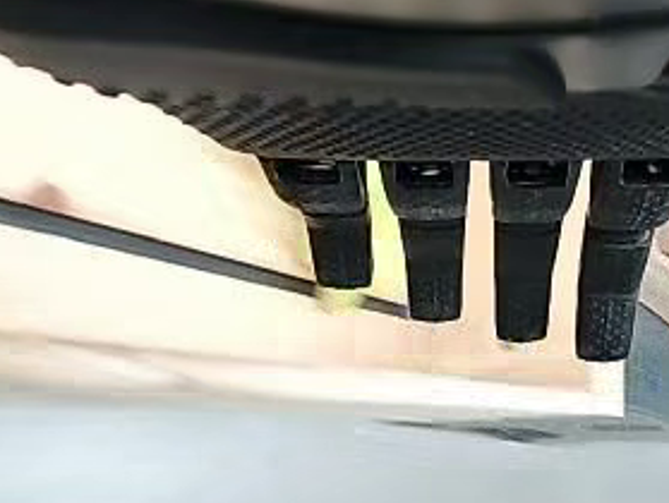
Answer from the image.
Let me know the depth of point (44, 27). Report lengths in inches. 2.4 in
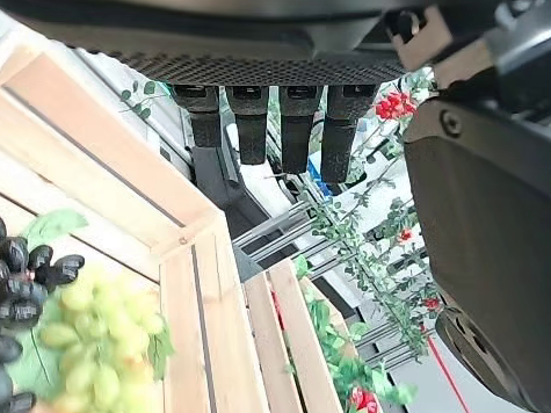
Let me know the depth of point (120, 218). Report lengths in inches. 16.8 in
